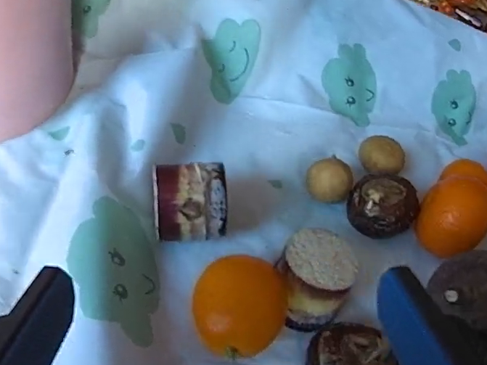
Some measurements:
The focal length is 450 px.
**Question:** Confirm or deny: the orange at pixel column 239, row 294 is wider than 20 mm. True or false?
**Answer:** True

